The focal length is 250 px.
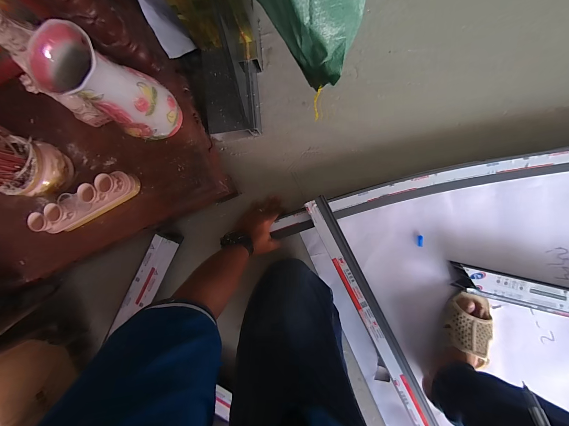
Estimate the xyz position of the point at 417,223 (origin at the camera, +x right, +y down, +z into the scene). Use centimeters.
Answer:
(33.0, 2.5, 61.7)

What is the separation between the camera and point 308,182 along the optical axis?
0.66m

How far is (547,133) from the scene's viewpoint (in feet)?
1.98

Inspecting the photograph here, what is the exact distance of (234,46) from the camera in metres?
0.58

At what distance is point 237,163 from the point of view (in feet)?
2.21

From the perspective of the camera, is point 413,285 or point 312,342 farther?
point 413,285

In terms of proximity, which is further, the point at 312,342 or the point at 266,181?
the point at 266,181

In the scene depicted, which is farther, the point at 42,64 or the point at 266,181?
the point at 266,181

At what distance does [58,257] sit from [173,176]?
454 millimetres

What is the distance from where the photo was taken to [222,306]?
0.37 metres

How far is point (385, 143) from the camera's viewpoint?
0.61 metres

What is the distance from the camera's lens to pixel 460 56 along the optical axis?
1.997ft

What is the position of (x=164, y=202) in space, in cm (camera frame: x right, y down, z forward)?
(-29.2, -2.6, 60.7)

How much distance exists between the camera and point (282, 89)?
65.0 cm

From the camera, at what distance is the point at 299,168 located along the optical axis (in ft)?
2.14

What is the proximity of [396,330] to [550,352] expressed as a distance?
13.92 inches

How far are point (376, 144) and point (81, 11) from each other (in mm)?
609

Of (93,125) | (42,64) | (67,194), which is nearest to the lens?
(42,64)

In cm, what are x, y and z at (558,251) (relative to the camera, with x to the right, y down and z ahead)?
(64.4, 9.2, 58.6)

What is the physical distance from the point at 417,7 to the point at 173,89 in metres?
0.63

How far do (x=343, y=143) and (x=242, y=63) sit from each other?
1.033 ft

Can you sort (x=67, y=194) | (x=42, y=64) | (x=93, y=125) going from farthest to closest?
(x=93, y=125)
(x=67, y=194)
(x=42, y=64)

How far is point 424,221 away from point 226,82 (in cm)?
59.3
